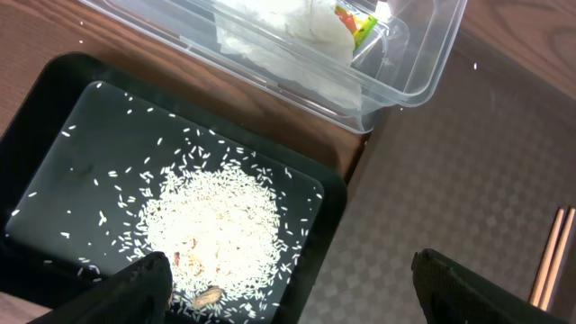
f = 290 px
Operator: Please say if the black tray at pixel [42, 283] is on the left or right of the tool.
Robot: left
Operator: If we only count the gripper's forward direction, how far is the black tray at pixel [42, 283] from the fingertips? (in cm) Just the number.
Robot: 10.2
